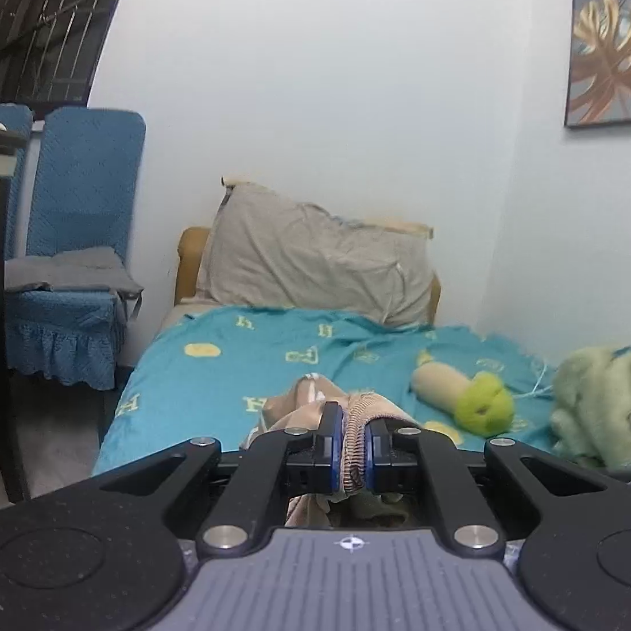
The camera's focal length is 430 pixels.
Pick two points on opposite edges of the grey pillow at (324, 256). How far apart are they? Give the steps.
Real size ≈ 68.5 cm
Opposite edges: (208, 239), (432, 272)
Size in the image = sqrt((432 - 208)^2 + (272 - 239)^2) = 226 px
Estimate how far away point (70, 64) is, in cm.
106.7
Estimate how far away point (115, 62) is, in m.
1.075
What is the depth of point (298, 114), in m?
1.276
